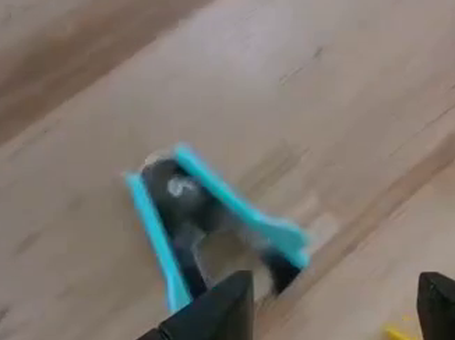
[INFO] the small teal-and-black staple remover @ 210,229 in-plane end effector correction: 3.6 cm to the left; 0.4 cm up
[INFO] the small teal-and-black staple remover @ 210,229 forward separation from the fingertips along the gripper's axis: 3.4 cm
